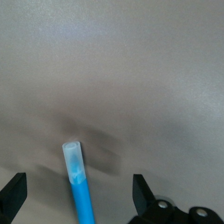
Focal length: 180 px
Q: Tell me the up/down offset of the blue marker at (82, 198) relative to the end effector's line of sight in the wrist image.
A: 2.1 cm down
Q: How far should you strafe to line up with the blue marker at (82, 198)?
A: 0.1 cm to the right
